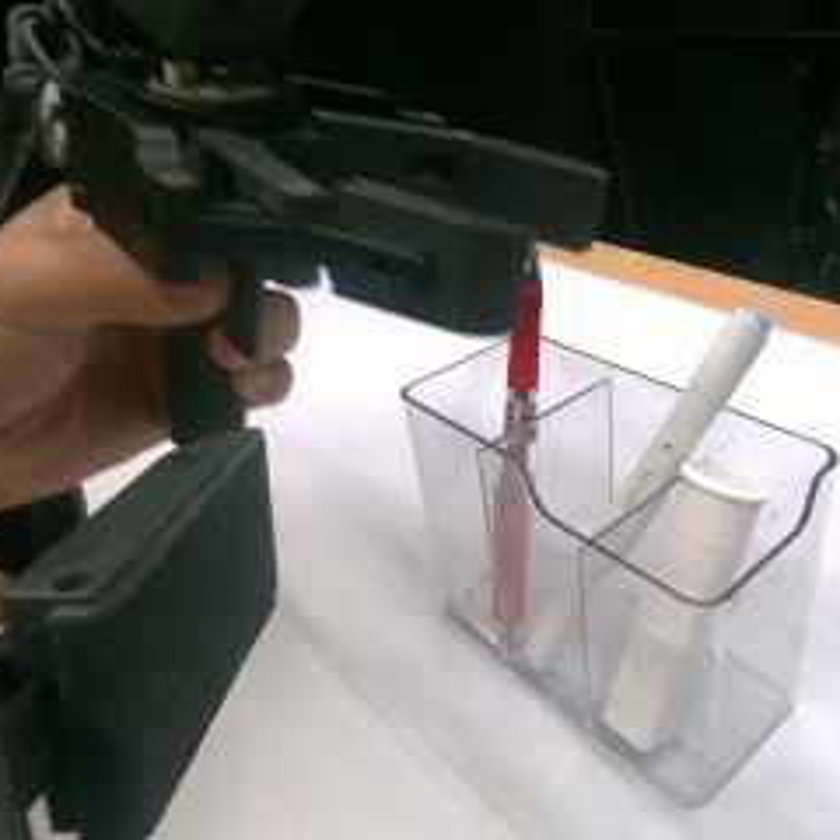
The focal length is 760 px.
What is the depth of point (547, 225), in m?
0.22
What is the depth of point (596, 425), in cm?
26.6
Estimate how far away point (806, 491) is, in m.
0.22
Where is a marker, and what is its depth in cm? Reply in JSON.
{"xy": [736, 344], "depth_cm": 21.6}
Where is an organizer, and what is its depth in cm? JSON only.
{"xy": [670, 656], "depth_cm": 19.9}
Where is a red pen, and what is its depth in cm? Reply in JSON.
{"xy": [512, 502], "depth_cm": 22.7}
